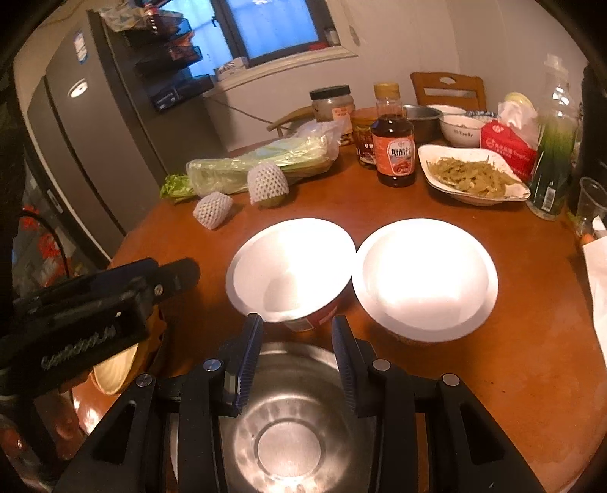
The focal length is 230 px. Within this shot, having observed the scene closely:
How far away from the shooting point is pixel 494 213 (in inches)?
8.80

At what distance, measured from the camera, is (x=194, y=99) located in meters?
1.008

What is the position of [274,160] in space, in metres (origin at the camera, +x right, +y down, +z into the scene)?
(-0.039, -0.152, 0.339)

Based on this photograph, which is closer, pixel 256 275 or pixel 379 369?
pixel 379 369

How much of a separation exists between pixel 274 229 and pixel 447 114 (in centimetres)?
48.6

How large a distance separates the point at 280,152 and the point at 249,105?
111.5 centimetres

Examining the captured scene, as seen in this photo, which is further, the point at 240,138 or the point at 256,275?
the point at 240,138

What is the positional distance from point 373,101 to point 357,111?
1.005 m

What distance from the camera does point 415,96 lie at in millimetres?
976

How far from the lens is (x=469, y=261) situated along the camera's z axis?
14.7 centimetres

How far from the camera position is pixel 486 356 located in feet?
0.426

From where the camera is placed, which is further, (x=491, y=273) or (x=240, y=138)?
(x=240, y=138)

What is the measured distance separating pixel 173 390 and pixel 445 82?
4.433 feet

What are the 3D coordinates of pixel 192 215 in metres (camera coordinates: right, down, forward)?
(-0.213, -0.087, 0.428)

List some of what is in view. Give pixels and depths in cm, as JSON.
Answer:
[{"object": "sauce bottle", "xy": [393, 148], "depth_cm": 26.8}, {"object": "steel bowl", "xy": [288, 448], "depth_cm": 12.8}]

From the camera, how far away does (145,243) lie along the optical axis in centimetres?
41.7

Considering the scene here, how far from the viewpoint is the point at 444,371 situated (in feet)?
0.451

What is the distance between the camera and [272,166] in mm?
320
